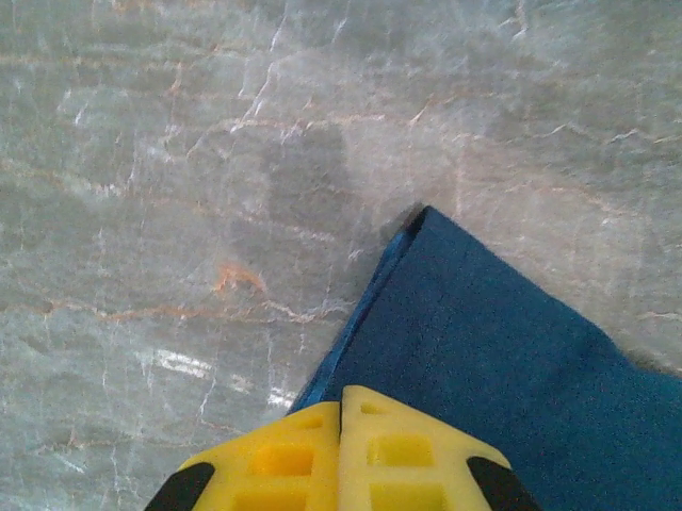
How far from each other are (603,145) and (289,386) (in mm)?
153

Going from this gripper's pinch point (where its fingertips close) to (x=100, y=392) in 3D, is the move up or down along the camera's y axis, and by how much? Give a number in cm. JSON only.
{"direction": "down", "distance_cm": 1.9}

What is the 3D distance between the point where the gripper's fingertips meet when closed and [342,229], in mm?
77

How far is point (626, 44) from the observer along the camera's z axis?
149mm

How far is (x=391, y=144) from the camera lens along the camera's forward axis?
15.1cm

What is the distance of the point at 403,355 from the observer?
16.6 centimetres

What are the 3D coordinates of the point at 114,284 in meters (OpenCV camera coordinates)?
(-0.082, 0.010, 0.155)

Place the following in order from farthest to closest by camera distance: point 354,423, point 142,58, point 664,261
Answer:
point 664,261 → point 142,58 → point 354,423

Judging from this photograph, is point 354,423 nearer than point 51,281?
Yes

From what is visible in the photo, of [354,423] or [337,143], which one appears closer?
[354,423]

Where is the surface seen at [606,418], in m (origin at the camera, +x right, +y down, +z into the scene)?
(0.119, 0.071, 0.182)

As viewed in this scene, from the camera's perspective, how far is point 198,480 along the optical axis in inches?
2.32

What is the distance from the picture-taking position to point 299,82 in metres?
0.14

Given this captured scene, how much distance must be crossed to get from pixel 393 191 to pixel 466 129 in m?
0.03

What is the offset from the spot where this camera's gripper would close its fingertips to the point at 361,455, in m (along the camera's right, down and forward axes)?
(0.003, -0.004, -0.029)

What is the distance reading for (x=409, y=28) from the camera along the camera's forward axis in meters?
0.14

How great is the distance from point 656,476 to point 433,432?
18.0 centimetres

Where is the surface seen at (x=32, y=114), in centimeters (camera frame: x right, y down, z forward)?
(-10.2, -4.8, 14.0)

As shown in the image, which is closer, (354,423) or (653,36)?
(354,423)

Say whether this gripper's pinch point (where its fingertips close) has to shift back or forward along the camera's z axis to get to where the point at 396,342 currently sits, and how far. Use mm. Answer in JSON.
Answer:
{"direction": "forward", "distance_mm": 71}

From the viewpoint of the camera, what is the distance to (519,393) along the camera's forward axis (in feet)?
0.57

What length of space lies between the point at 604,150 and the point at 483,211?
5.1 centimetres

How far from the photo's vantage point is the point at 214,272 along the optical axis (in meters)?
0.16

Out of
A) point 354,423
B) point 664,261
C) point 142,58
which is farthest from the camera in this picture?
point 664,261

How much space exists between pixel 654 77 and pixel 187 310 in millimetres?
194

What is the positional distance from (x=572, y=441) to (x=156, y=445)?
0.18 m

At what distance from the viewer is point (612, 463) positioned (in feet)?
0.60
